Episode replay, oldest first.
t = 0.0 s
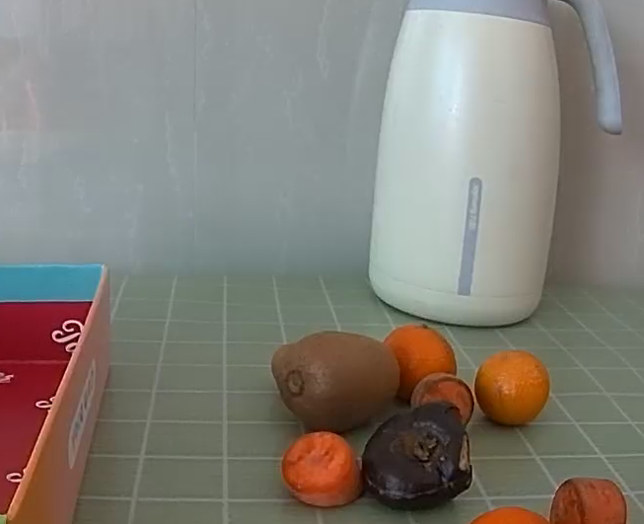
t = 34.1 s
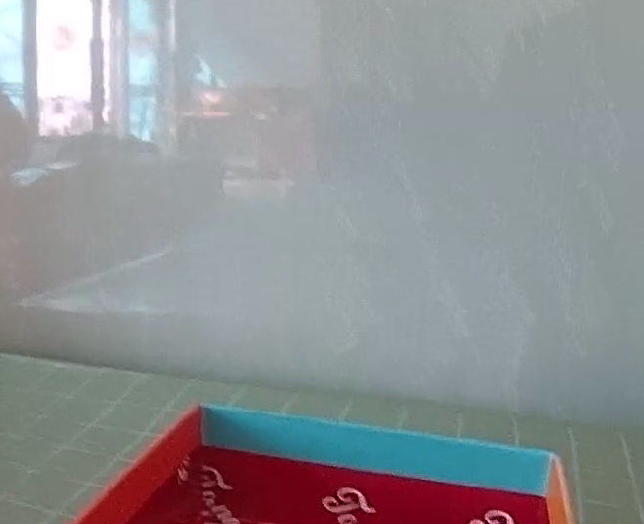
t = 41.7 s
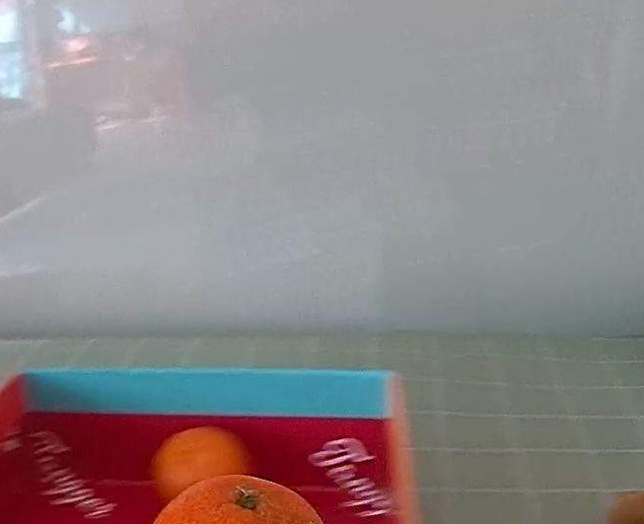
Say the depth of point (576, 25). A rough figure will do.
About 45 cm.
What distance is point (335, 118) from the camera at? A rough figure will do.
It's about 49 cm away.
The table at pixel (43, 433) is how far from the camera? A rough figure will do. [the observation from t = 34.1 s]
About 42 cm from the camera.
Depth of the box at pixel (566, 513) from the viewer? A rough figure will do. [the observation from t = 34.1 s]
I'd estimate 26 cm.
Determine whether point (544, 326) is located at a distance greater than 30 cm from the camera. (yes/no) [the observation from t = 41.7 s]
yes
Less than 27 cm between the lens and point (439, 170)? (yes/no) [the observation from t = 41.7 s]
no
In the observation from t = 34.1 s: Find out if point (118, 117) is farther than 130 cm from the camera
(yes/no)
no
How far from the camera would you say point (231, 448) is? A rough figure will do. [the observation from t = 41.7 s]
Roughly 29 cm from the viewpoint.
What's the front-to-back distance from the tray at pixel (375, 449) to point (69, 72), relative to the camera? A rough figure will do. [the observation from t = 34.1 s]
Roughly 24 cm.
